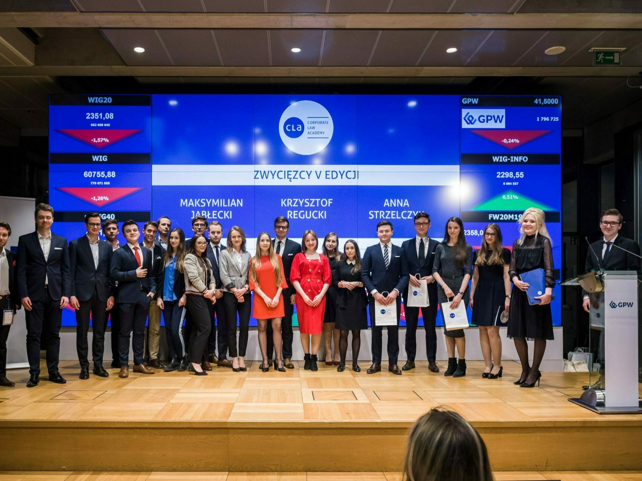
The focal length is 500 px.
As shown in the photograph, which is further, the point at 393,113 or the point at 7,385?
the point at 393,113

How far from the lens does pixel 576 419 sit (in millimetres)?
3442

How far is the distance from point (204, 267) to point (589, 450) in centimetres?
360

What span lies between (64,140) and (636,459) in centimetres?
643

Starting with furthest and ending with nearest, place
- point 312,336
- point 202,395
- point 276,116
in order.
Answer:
point 276,116, point 312,336, point 202,395

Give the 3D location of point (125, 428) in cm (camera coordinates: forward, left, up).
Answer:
(332, 131, -126)

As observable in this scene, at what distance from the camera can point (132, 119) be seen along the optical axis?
6.04 metres

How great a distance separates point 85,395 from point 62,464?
820mm

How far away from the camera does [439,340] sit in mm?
5955

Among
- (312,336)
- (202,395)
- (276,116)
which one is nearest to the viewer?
(202,395)

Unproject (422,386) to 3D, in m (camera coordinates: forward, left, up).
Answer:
(4.49, -0.92, -1.31)

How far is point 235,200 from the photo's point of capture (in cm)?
604

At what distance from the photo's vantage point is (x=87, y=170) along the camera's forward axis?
5959mm

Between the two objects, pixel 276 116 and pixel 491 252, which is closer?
pixel 491 252

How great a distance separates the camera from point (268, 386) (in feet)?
14.5

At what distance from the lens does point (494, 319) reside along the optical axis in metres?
4.72

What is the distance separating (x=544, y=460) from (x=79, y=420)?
10.3 ft

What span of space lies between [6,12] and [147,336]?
3.41 metres

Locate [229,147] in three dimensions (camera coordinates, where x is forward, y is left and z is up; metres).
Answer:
(6.08, 1.13, 1.14)

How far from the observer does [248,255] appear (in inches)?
207

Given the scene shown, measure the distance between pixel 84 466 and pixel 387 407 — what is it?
2129mm

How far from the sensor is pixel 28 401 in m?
3.83

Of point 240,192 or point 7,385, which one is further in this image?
point 240,192
